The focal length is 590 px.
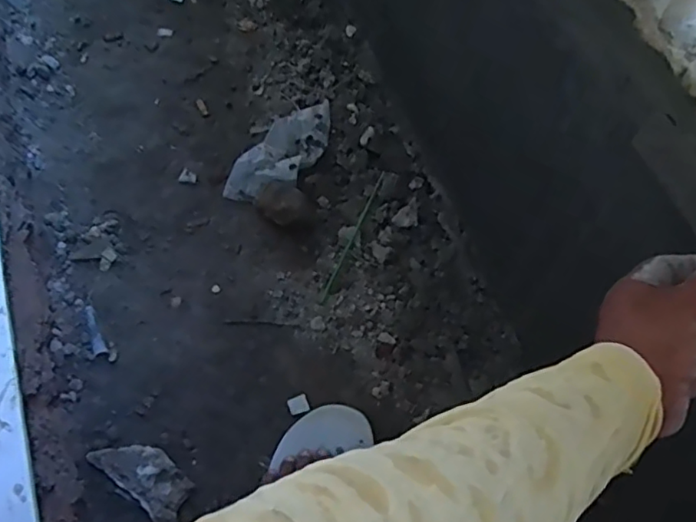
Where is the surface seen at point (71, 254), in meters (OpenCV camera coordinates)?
(-0.392, -0.009, 0.828)

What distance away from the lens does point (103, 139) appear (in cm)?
91.6

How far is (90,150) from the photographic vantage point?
90.7 cm

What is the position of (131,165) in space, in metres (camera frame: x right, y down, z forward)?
(-0.332, -0.146, 0.896)

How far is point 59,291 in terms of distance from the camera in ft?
2.60

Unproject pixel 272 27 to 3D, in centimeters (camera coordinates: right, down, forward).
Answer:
(-13.2, -40.5, 102.1)

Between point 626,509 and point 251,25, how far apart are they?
0.91 m

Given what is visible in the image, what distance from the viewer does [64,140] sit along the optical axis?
0.92m

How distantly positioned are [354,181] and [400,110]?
13.3 centimetres

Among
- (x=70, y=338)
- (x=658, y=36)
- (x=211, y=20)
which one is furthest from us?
(x=211, y=20)

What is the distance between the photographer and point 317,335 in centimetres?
77.7

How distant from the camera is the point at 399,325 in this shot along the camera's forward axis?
770mm

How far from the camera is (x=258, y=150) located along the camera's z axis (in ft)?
2.93

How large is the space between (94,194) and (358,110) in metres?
0.42

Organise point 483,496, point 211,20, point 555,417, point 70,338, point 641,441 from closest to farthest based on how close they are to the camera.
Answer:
point 483,496
point 555,417
point 641,441
point 70,338
point 211,20

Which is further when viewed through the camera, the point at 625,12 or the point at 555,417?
the point at 625,12

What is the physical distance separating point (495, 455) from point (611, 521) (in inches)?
20.17

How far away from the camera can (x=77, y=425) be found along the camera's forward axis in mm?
714

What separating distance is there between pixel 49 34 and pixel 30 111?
0.15 m

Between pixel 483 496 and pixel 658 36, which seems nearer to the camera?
pixel 483 496

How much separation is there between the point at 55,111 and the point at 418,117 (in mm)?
584

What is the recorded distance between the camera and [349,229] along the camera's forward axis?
2.777 ft

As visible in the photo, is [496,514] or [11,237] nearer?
[496,514]
